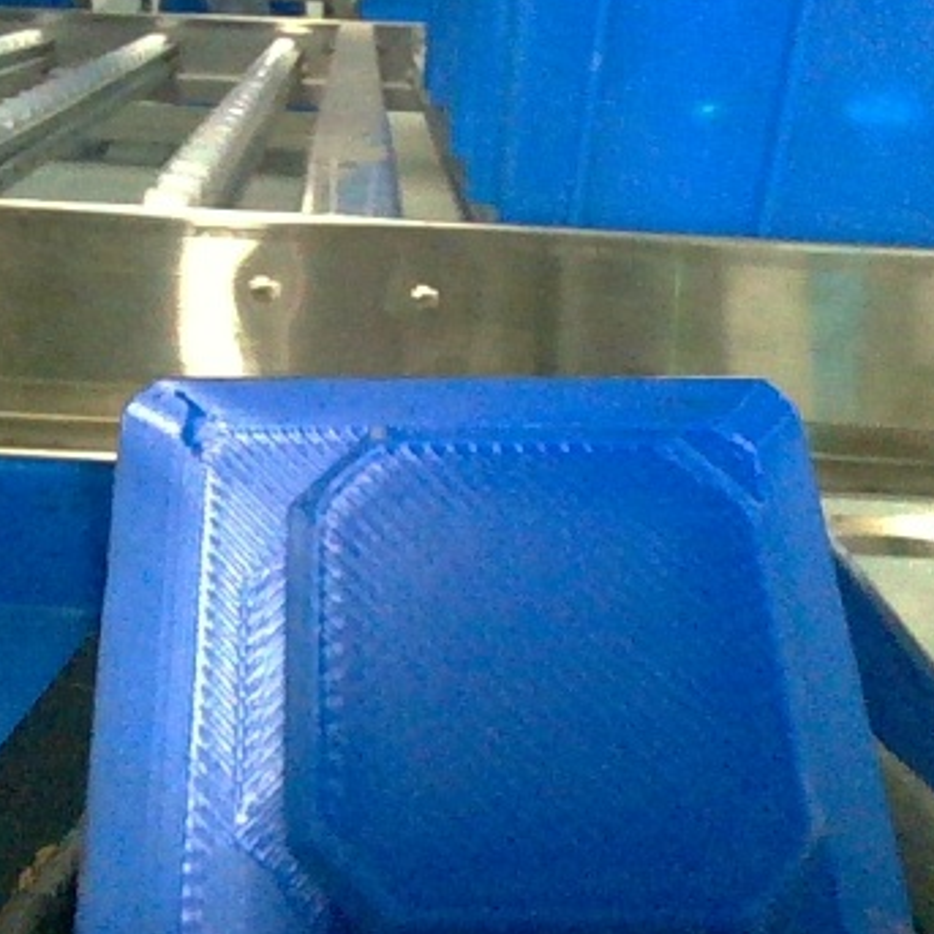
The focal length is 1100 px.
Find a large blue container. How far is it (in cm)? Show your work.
Position in the image: (477, 706)
Opposite edges: (99, 693), (859, 693)
Span in the image = 859 - 99 = 760 px
Physical span ≈ 4.3 cm
Distance from the camera = focal length × physical span / span in the image = 1100 × 4.3 / 760 = 6.2 cm
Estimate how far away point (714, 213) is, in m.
0.389
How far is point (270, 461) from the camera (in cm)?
6.4
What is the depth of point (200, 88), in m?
1.258
